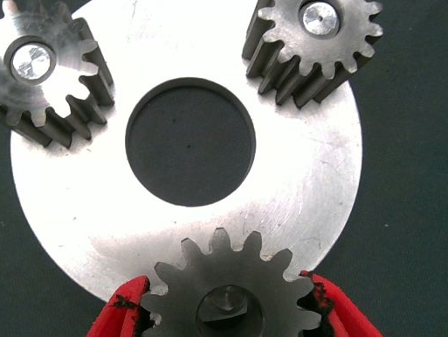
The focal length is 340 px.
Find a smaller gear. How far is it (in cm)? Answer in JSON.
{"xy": [308, 39], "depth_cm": 10.5}
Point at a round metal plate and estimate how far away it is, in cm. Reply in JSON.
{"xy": [105, 228], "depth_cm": 12.4}
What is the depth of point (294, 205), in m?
0.128
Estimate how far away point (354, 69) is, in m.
0.105
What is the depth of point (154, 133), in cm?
13.4
